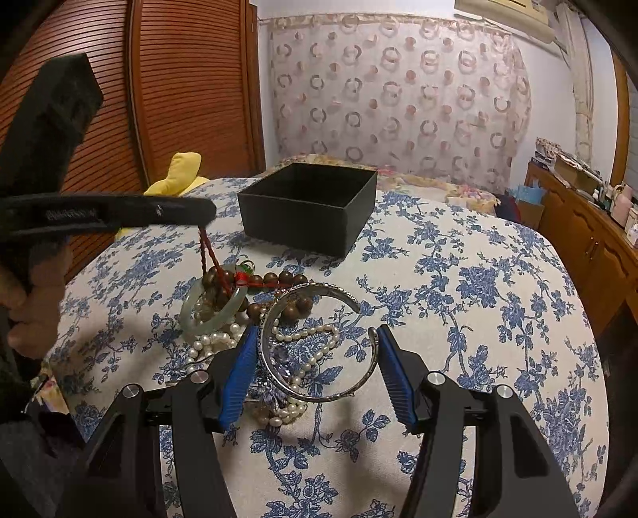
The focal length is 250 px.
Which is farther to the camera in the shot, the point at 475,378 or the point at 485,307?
the point at 485,307

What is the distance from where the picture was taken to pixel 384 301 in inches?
7.94

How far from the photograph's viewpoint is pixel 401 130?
1.717 metres

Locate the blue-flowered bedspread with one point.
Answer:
(478, 302)

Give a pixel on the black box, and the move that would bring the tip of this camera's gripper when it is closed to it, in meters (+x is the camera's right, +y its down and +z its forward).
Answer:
(309, 207), offset (-0.009, -0.094, 0.095)

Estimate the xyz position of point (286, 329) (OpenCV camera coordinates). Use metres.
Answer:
(-0.024, 0.046, 0.184)

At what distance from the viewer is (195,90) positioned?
778 mm

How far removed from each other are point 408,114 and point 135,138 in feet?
6.191

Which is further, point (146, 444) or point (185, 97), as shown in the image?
point (185, 97)

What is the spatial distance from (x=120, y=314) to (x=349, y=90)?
7.133 feet

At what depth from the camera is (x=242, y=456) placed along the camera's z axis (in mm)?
108

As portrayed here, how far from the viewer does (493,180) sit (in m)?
1.591

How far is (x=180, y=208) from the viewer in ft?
0.408

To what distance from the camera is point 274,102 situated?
1902 mm

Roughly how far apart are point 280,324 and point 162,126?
993 mm

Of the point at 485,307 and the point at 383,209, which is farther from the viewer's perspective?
the point at 383,209

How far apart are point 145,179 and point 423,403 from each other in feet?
3.492

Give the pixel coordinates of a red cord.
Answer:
[208, 246]

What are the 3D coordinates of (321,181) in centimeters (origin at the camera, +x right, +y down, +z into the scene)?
(0.4, -12.5, 33.3)

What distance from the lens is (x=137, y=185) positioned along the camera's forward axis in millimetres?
723
